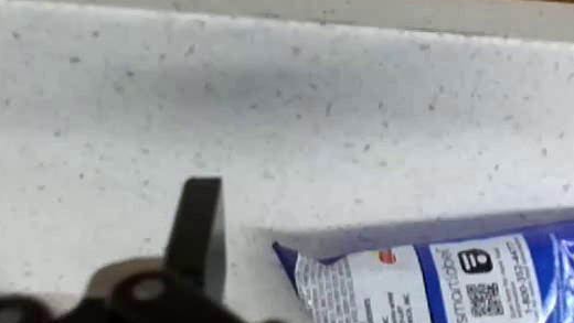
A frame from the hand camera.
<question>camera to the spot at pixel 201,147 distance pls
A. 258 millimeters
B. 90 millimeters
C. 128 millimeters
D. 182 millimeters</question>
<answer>A</answer>
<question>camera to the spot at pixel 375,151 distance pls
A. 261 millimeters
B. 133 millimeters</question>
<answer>A</answer>
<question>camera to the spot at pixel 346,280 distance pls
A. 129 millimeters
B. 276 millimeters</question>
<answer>B</answer>
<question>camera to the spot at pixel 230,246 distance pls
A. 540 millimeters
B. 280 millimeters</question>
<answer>B</answer>
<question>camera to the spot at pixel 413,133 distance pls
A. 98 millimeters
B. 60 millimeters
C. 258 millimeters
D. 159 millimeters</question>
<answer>C</answer>
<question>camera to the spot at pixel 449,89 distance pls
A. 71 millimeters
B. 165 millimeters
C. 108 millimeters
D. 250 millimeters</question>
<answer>D</answer>
